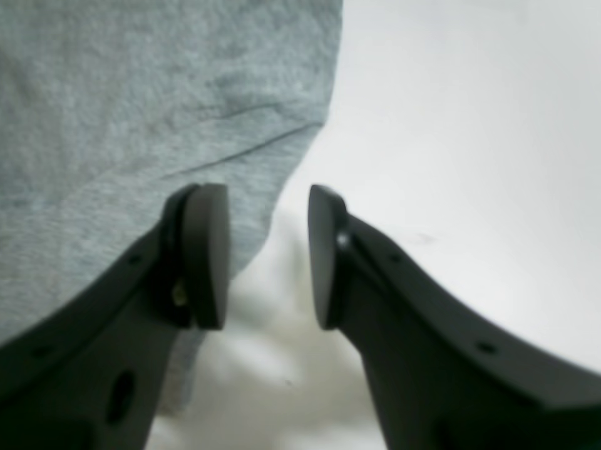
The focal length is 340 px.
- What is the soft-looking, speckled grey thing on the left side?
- It looks like a piece of heathered grey cloth, possibly a garment, with a fold across it.
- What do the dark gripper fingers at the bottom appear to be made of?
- They appear to be made of black plastic, though they are too blurry to be certain.
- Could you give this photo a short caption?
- A black two-fingered gripper hovers over a rumpled grey cloth on a white surface.
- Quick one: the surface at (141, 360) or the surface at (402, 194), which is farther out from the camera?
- It would be the surface at (402, 194).
